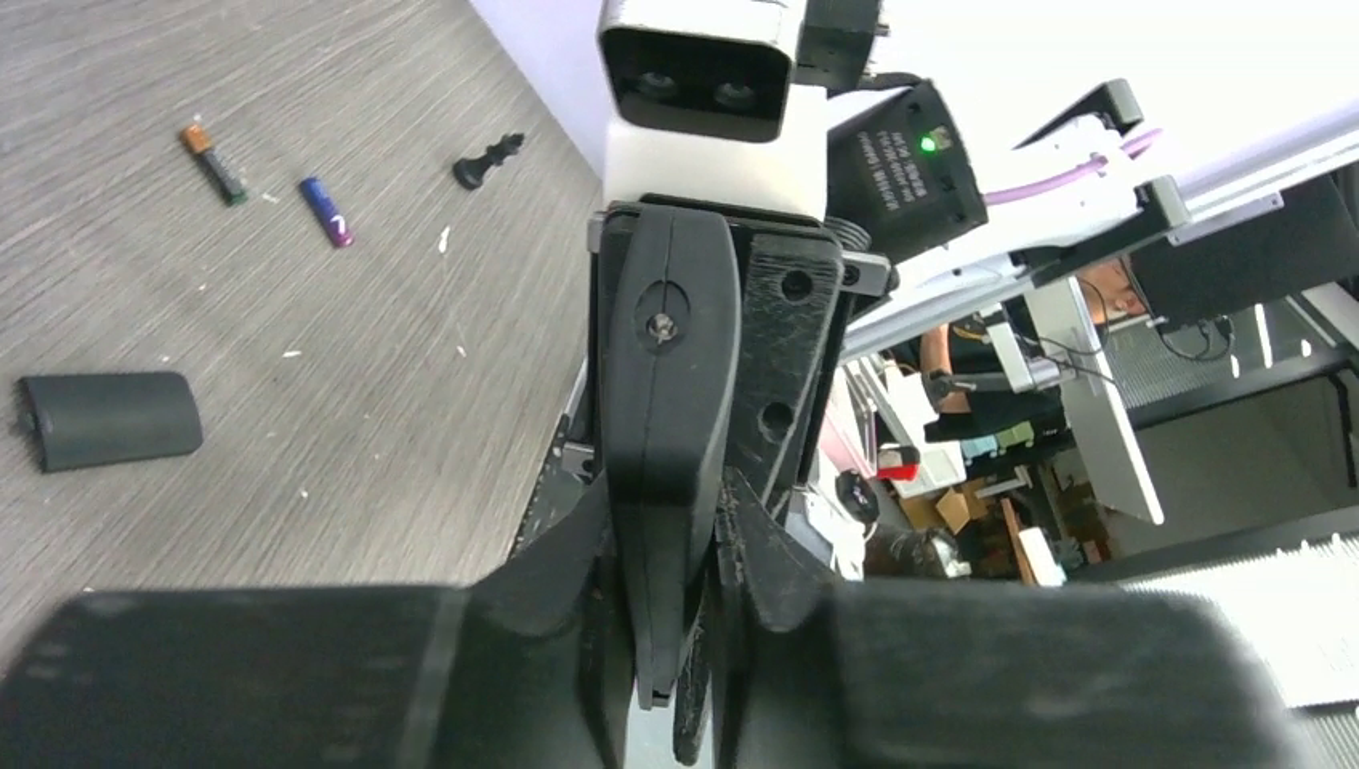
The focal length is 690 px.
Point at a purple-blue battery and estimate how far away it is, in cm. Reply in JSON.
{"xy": [322, 207], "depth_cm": 41.0}
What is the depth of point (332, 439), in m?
0.367
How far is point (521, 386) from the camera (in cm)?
51.6
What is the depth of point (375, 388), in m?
0.404
